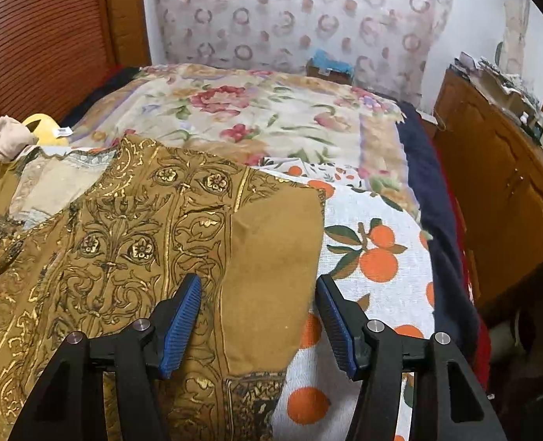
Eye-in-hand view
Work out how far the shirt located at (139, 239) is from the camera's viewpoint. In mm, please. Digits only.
138

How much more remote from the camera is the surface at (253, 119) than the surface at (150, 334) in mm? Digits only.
697

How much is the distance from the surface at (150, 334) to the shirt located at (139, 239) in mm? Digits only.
87

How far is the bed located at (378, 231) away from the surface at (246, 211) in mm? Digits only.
90

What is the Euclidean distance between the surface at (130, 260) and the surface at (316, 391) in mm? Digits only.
129

